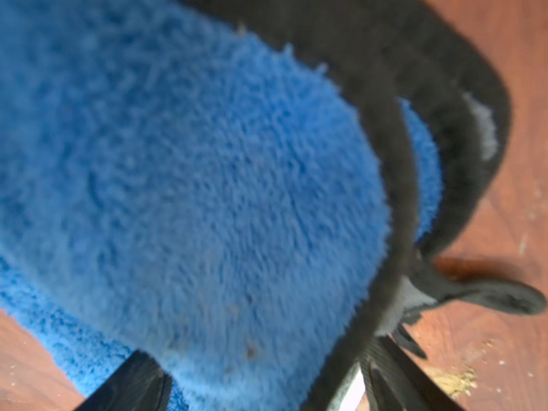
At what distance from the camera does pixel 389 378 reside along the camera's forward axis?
0.237 feet

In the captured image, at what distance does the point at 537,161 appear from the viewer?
0.069m

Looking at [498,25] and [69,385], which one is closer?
[498,25]

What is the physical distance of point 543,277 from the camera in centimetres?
9.1

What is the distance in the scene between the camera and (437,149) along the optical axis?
69 millimetres

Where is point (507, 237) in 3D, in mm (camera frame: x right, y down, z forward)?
(81, 10, 82)

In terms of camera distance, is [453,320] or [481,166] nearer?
[481,166]

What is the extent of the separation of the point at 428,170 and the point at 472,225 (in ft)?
0.090

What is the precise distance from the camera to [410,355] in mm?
114

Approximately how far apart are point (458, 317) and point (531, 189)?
0.056 meters

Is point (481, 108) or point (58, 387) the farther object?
point (58, 387)

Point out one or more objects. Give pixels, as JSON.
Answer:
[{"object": "fluffy blue cloth", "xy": [183, 177]}]

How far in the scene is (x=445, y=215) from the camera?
77 millimetres

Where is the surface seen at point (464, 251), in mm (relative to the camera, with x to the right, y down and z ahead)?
(68, 15, 84)

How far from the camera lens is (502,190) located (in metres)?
0.074

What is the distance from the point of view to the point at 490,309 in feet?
0.328

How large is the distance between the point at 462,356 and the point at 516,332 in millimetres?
25

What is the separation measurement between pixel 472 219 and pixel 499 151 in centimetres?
2.2
